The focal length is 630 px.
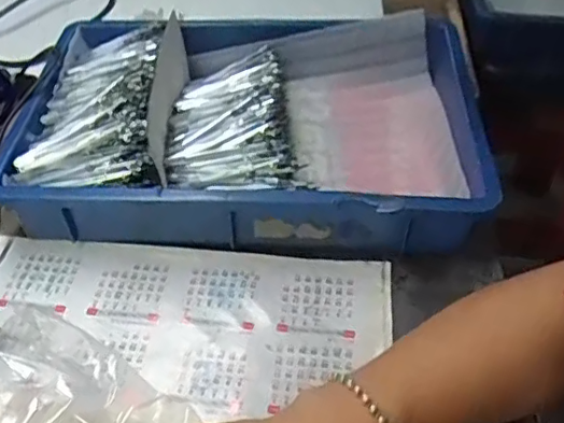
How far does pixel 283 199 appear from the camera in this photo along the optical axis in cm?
52.5

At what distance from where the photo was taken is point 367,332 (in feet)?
1.690

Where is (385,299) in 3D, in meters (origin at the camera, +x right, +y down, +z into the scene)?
(0.086, 0.074, 0.538)

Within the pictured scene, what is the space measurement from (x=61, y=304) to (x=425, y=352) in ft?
1.040

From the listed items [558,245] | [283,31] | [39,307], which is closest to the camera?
[39,307]

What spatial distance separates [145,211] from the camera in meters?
0.533

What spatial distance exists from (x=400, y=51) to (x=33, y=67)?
0.430m

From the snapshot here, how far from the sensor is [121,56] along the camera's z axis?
0.667 m

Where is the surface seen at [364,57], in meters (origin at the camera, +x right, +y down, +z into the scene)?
(0.092, -0.174, 0.727)

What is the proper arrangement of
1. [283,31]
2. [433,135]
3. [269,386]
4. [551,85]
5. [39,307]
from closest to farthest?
[269,386] → [39,307] → [433,135] → [283,31] → [551,85]

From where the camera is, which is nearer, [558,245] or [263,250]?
[263,250]

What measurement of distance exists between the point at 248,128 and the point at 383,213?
0.491 ft

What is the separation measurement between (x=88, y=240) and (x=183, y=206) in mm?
117

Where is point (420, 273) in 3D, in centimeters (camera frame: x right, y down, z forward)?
(11.7, 5.3, 55.0)

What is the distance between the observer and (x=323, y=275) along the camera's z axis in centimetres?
55.2

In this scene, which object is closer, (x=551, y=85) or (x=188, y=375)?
(x=188, y=375)

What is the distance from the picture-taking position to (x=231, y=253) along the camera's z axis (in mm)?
565

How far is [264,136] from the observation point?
581 millimetres

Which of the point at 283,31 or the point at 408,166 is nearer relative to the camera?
the point at 408,166

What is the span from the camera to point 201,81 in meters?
0.710

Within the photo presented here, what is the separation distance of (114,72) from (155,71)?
0.044 meters

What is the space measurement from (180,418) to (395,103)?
43.3 cm

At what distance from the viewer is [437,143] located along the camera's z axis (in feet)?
2.104
